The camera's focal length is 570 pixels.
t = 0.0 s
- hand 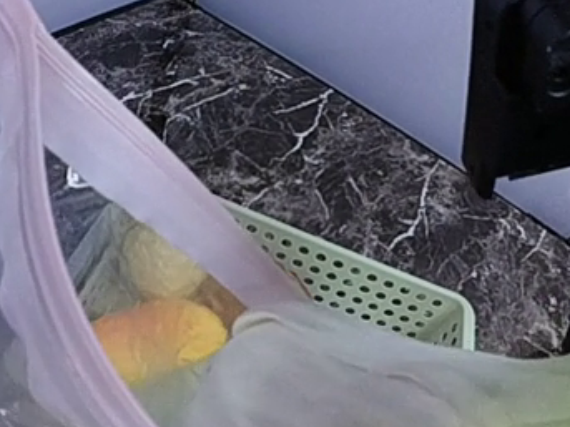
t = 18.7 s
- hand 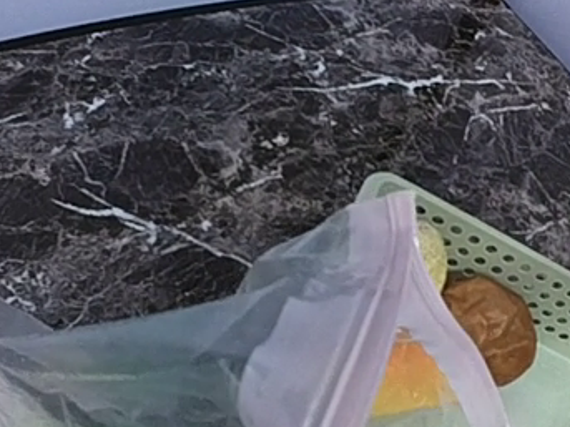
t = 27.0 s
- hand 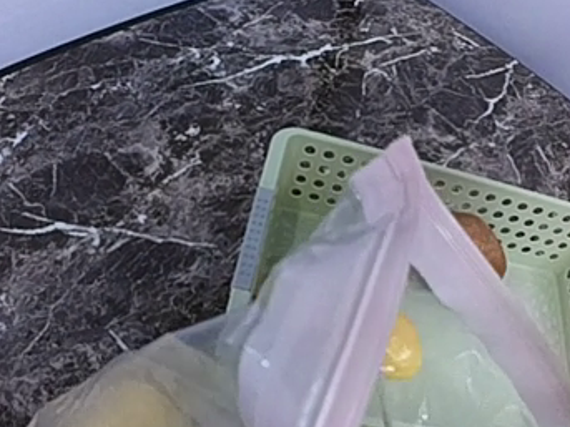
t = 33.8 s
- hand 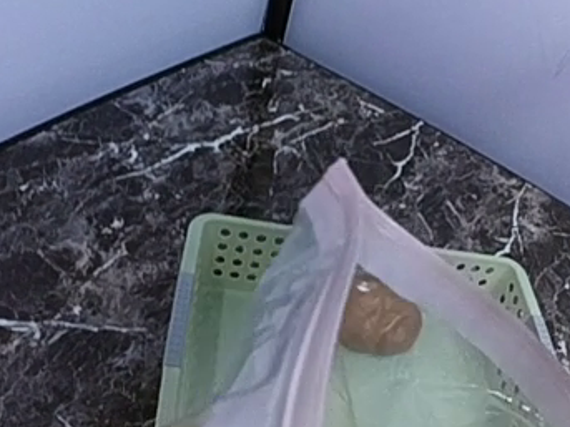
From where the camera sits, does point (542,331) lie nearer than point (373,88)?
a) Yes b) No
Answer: a
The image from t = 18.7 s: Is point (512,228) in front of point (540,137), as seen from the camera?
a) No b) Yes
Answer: b
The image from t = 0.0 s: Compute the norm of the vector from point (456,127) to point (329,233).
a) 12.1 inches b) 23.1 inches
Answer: a
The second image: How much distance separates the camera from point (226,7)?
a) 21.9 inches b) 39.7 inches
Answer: a
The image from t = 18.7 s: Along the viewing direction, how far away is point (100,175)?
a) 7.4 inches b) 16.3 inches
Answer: b
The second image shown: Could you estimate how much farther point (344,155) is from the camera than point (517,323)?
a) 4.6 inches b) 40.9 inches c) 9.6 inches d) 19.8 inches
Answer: a
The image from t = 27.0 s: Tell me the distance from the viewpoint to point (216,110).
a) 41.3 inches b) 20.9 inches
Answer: b
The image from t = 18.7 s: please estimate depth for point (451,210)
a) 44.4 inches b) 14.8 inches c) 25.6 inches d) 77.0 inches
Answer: b
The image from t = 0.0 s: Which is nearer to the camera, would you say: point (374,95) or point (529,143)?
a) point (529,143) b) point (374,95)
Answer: a
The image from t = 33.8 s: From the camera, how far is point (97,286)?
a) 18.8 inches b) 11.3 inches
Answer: a
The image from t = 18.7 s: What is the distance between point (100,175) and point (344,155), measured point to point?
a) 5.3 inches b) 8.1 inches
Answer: b
